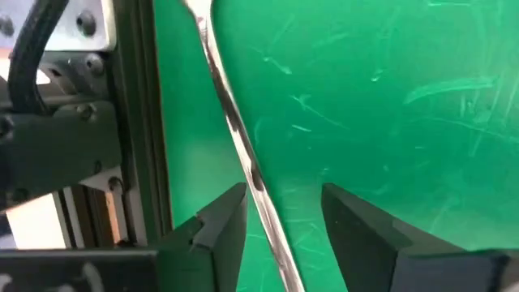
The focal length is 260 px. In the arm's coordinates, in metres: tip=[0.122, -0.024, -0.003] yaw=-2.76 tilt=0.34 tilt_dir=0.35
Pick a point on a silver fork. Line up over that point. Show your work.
Silver fork: at (235, 129)
Spot straight below the gripper: (296, 175)
Offset right in the image ≈ -0.029 m
Offset up in the image ≈ 0.021 m
Image right, in the arm's axes = (cos(yaw), sin(yaw)) = (cos(-2.76), sin(-2.76)) = (-0.928, -0.372)
Image up, in the arm's axes = (-sin(yaw), cos(yaw)) = (0.372, -0.928)
Move = offset right · image right + offset up · image up = -0.029 · (-0.928, -0.372) + 0.021 · (0.372, -0.928) = (0.035, -0.009) m
Target = tip + move = (0.122, -0.024) + (0.035, -0.009) = (0.157, -0.033) m
Length of the move = √(0.035² + (-0.009)²) = 0.036 m
Lined up before moving (within 0.02 m)? 0.036 ≥ 0.02, so no
